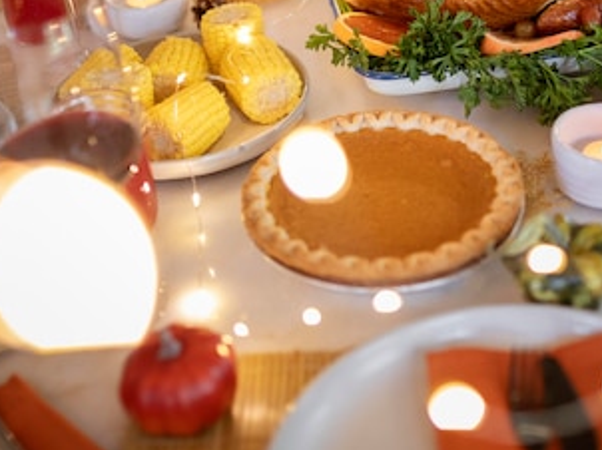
The pie crust is at a depth of 1.3 meters.
The physical length of the pie crust comes to roughly 0.2 meters.
The estimated depth of the wine glass at pixel (64,98) from the camera is 1.3 meters.
